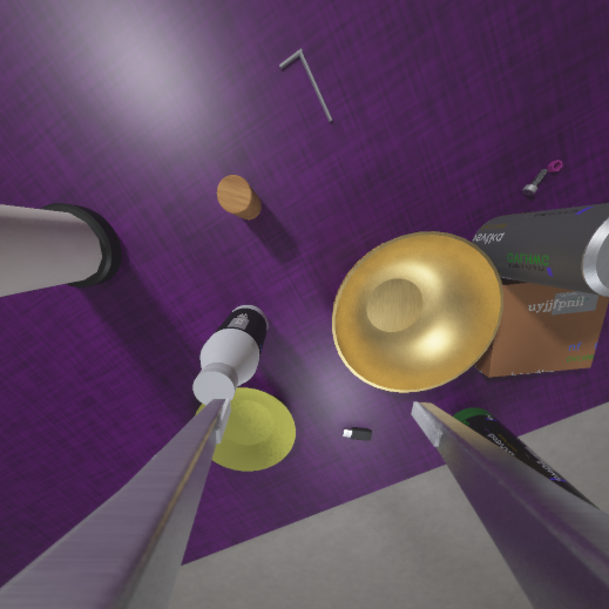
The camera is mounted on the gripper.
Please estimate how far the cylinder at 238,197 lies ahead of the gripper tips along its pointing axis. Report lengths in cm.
Roughly 14.0cm ahead of the tips.

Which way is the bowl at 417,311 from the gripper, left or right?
The bowl at 417,311? right.

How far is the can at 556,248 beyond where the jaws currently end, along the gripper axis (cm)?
Around 10.3cm forward.

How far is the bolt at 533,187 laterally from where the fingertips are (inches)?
9.5in right, approximately.

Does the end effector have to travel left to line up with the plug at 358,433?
no

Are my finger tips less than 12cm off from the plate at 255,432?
no

